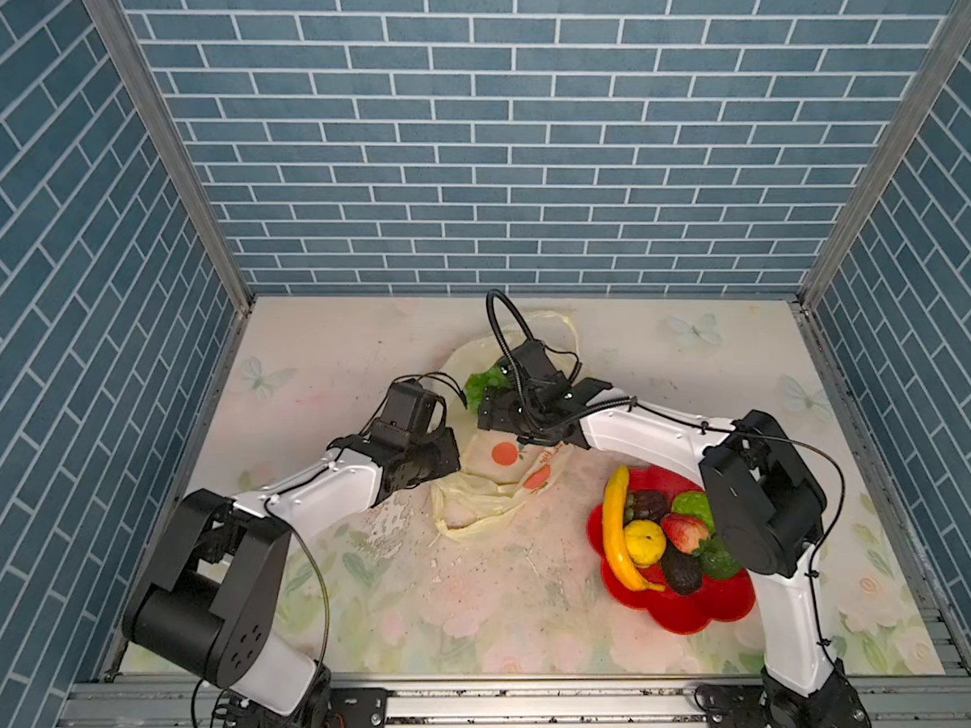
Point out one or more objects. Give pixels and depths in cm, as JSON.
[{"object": "yellow banana toy", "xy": [614, 500], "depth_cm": 87.2}, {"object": "yellow lemon toy", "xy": [645, 541], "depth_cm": 84.4}]
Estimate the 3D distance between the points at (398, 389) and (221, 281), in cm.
66.7
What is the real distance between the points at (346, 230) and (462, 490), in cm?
55.9
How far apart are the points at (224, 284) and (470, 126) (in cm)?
60.8
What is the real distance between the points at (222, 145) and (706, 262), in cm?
92.2
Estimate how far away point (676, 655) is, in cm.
80.7
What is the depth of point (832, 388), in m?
1.133
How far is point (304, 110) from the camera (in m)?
0.954
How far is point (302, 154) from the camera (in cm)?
101.9
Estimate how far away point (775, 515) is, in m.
0.546
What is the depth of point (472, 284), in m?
1.252
